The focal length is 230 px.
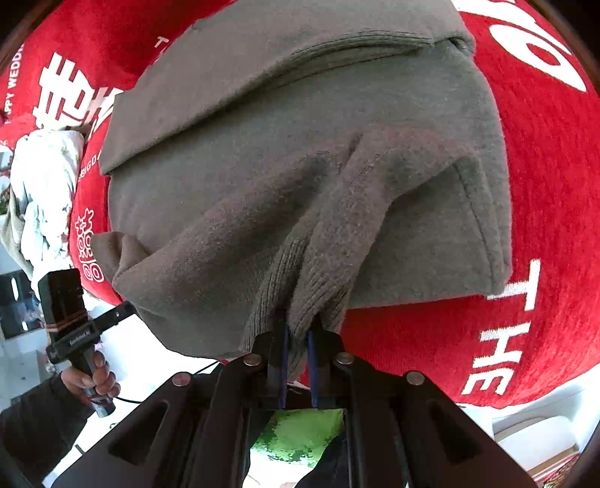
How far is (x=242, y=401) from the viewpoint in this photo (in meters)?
0.058

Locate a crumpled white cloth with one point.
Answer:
[45,195]

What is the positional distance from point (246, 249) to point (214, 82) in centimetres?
14.4

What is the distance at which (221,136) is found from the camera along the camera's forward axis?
0.140m

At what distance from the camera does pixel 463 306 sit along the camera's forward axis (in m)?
0.098

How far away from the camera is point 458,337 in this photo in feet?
0.333

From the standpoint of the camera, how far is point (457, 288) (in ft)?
0.293

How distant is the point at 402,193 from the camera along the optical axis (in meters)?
0.093

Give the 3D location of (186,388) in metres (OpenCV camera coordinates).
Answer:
(-0.036, 0.043, 0.061)

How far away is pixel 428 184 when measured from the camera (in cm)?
8.9

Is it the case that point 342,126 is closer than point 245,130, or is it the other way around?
point 342,126

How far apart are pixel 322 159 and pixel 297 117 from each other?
3.6 cm

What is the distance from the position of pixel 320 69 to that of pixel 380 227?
10.1cm

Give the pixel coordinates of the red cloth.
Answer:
(544, 225)

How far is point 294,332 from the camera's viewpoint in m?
0.105

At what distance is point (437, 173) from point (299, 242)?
7.5 cm

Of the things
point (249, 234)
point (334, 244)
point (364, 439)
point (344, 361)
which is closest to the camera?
point (364, 439)

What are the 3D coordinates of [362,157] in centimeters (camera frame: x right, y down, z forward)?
(3.0, -4.4, 9.2)

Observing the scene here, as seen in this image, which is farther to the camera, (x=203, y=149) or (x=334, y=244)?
(x=203, y=149)
